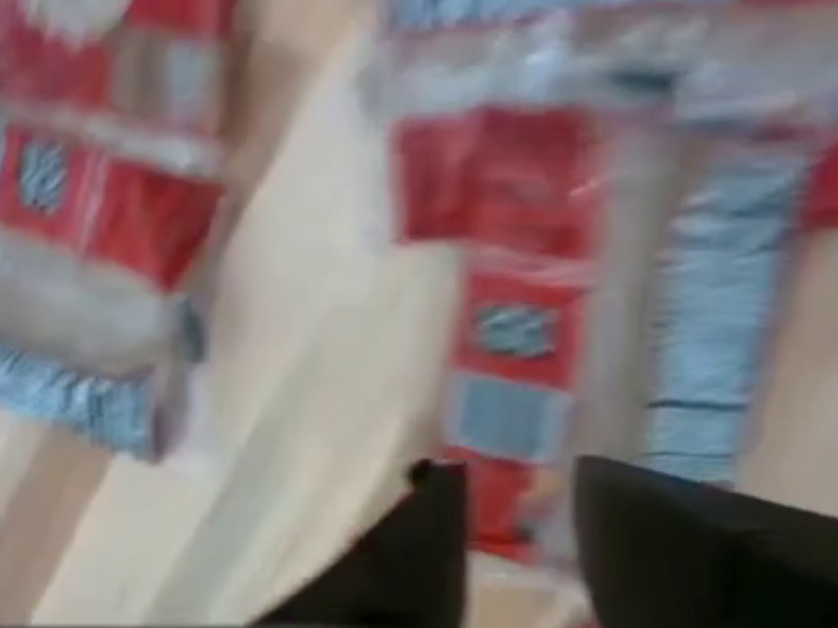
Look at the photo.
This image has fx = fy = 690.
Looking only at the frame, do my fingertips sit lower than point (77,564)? No.
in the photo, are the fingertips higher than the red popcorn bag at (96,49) No.
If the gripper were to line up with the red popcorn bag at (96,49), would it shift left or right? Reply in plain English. The side of the gripper that the red popcorn bag at (96,49) is on is the left.
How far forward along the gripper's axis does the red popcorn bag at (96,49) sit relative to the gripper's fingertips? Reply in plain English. Measured along the approach axis, the fingertips are short of the red popcorn bag at (96,49) by 8.3 inches.
